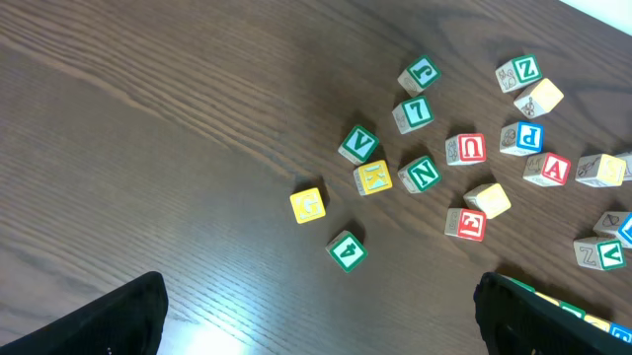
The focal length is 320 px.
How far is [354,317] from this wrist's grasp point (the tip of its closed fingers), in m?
0.284

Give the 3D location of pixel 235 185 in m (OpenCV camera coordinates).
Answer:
(-0.091, 0.008, 0.353)

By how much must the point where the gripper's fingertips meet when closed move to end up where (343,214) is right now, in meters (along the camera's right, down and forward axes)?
(0.029, 0.007, 0.264)

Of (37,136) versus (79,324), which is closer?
(79,324)

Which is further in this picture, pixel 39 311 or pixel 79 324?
pixel 39 311

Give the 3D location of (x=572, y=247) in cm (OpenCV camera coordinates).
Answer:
(30.2, 8.2, 37.7)

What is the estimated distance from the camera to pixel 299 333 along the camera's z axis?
13.56 inches

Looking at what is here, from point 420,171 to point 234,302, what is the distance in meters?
0.242

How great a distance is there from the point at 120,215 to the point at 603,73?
1.963 ft

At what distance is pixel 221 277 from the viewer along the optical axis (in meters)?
0.343

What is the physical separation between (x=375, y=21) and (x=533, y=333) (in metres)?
0.383

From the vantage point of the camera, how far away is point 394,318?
1.160 ft

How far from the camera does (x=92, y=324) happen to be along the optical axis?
0.216ft

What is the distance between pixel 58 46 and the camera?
1.152ft

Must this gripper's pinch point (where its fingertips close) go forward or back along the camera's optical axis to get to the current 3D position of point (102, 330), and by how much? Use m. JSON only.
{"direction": "back", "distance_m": 0.027}

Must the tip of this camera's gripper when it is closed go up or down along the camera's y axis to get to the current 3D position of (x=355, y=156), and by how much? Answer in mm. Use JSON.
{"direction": "up", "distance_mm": 57}

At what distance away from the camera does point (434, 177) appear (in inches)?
13.36

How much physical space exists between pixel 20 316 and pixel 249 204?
0.842 ft

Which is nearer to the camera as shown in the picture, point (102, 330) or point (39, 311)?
point (102, 330)

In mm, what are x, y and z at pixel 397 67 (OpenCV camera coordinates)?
(94, -131, 379)

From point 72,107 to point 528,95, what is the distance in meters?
0.508

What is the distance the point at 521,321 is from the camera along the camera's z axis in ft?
0.246

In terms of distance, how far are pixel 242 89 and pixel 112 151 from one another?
156 mm

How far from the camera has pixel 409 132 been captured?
1.224 feet

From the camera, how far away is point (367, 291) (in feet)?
1.161
